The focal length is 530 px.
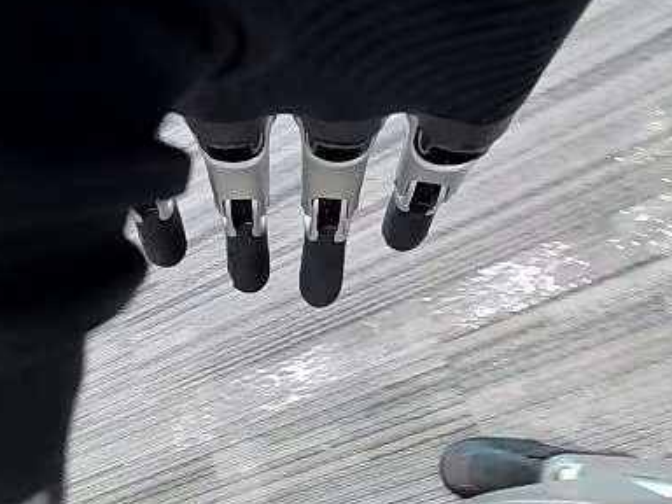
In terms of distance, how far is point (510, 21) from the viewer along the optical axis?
7.2 centimetres

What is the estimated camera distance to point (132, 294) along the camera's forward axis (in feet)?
0.194

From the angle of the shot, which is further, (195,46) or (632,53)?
(632,53)

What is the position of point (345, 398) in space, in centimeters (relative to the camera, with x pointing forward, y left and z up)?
(57.4, -1.0, -16.2)

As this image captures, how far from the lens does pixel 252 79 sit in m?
0.070

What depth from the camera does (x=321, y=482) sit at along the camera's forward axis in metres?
0.559

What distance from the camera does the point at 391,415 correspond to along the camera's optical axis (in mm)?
558

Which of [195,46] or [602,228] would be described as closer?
[195,46]

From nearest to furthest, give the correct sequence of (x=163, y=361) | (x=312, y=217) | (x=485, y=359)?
(x=312, y=217), (x=485, y=359), (x=163, y=361)

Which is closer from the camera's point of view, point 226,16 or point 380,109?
point 226,16

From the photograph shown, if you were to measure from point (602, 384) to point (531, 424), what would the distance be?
0.249 feet

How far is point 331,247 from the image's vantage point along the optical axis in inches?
6.70

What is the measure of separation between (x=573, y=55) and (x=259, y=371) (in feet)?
1.584

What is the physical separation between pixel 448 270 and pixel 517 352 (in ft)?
0.356

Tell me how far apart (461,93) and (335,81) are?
0.023 metres

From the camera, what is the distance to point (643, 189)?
1.835 ft

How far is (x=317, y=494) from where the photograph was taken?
55.7 centimetres

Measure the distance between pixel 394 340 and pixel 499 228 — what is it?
161mm

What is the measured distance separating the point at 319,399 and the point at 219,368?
13.2cm

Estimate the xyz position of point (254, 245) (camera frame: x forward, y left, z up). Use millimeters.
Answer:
(161, 25, 2)

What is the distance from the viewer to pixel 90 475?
24.93 inches

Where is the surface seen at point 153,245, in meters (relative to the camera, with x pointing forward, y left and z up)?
(0.183, 0.065, 0.002)

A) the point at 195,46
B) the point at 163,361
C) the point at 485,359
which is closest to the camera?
the point at 195,46
